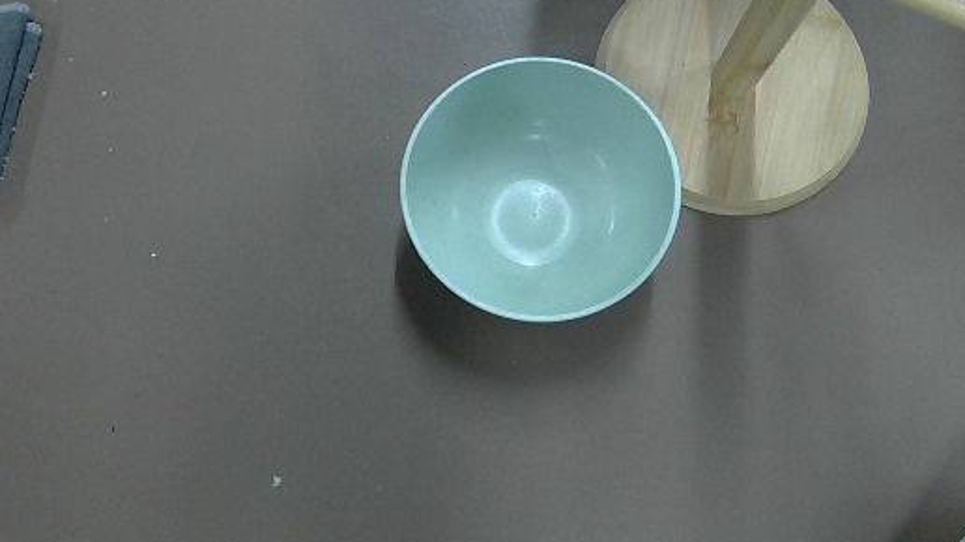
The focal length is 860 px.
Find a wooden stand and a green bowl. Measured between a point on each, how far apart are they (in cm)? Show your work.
Wooden stand: pixel (745, 58), depth ~ 43.2 cm
Green bowl: pixel (541, 171), depth ~ 46.5 cm
Difference in the image plane ~ 11.2 cm
Depth difference = 46.5 - 43.2 = 3.3 cm
Distance = sqrt(difference in the image plane**2 + depth difference**2) = sqrt(11.2**2 + 3.3**2) = 11.7 cm
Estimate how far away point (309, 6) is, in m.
0.508
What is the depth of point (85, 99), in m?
0.495
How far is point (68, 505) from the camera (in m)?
0.436
